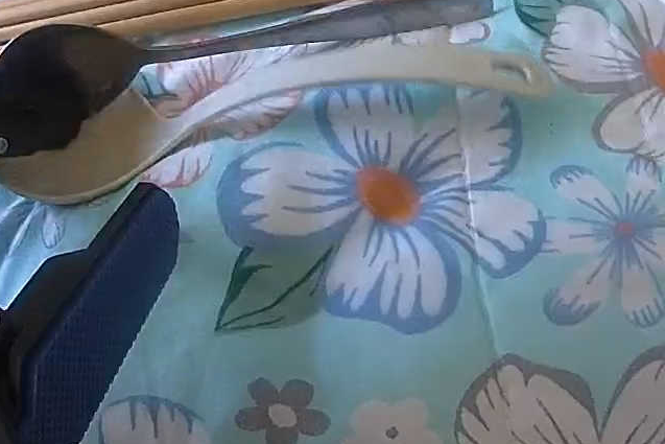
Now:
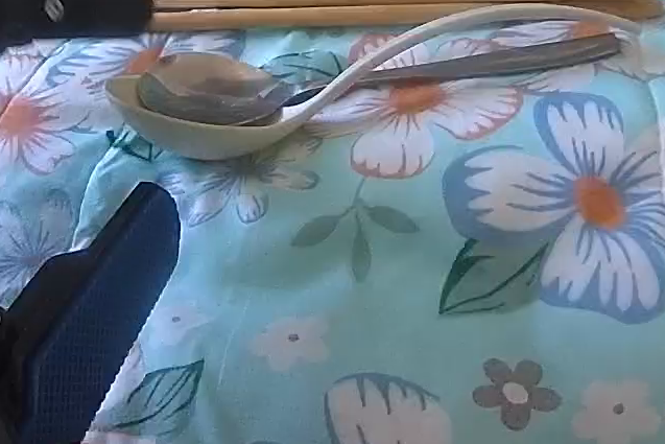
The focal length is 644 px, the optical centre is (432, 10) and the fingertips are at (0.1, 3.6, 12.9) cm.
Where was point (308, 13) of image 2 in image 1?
[113, 27]
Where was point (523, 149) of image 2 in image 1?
[301, 145]
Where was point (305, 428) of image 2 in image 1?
out of view
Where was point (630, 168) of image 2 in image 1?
[422, 152]
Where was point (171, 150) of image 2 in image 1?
out of view
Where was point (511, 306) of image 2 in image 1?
[291, 319]
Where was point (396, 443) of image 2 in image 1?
out of view
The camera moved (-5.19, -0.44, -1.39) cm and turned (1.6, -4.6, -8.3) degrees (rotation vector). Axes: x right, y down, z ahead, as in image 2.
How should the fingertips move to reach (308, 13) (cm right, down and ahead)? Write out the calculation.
In image 1: (113, 27)
Lens distortion: too large to triangulate
Depth ≈ 23.8 cm
Right of the camera = (x − centre x) × depth ÷ focal length = (308 − 432) × 23.8 ÷ 644 = -4.6 cm
Down from the camera = (y − centre y) × depth ÷ focal length = (13 − 10) × 23.8 ÷ 644 = 0.1 cm
Offset = (right, down, depth) − fingertips = (-4.6, 0.1, 23.8) − (0.1, 3.6, 12.9) = (-4.7, -3.5, 10.9) cm
If I closed now, would that point be between the fingertips? no
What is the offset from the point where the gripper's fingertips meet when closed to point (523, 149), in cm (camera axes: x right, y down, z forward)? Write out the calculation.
In image 1: (301, 145)
Lens distortion: small
With the camera's turn undone = (301, 145) rotated by (-1.6, 4.6, 8.3) degrees = (334, 145)
Shift in x = 334 − 523 = -189 px
Pixels from centre = 334 − 432 = -98 px
Depth = (focal length × move right − pixels from centre × move ahead) ÷ shift = (644 × (-5.19) − (-98) × (-1.39)) ÷ (-189) = (-3342.36 − 136.22) ÷ (-189) = -3478.58 ÷ (-189) = 18.4 cm
Right of the camera ≈ 2.7 cm
Down from the camera ≈ 4.1 cm
Offset = (right, down, depth) − fingertips = (2.7, 4.1, 18.4) − (0.1, 3.6, 12.9) = (2.6, 0.5, 5.5) cm
If I closed now, would that point be between the fingertips? no
